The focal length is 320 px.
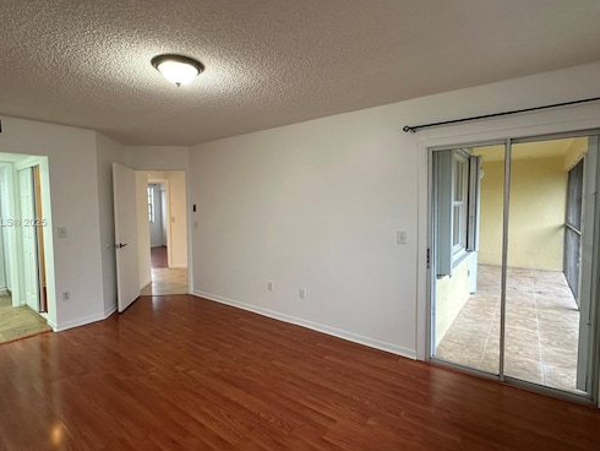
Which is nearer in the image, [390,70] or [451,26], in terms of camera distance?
[451,26]

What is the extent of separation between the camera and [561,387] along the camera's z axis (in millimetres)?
2588

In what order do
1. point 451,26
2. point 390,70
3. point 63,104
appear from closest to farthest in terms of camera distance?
point 451,26
point 390,70
point 63,104

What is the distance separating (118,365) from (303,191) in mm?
2598

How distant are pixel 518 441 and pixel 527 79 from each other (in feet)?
8.26

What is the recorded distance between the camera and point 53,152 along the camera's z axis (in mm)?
3521

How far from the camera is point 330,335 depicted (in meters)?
3.65

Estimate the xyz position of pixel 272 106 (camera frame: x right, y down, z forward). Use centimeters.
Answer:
(-29, -119, 313)

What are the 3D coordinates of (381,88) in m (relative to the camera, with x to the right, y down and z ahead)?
(0.68, -1.16, 2.72)

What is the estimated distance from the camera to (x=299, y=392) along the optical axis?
8.26 ft

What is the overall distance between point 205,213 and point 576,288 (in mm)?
4404

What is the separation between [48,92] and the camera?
2.53 meters

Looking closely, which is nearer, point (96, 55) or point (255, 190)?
point (96, 55)

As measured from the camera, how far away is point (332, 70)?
2326 mm

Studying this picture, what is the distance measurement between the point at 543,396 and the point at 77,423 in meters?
3.38

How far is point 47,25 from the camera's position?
5.22 feet

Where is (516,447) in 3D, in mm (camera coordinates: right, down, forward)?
(1287, 1333, 1997)

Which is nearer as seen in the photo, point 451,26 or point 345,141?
point 451,26

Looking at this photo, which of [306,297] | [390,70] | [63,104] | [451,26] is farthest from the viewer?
[306,297]

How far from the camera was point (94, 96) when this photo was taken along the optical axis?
2.66m

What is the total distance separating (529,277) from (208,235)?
13.2 feet

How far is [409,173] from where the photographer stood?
9.98 feet

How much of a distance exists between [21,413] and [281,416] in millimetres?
1853
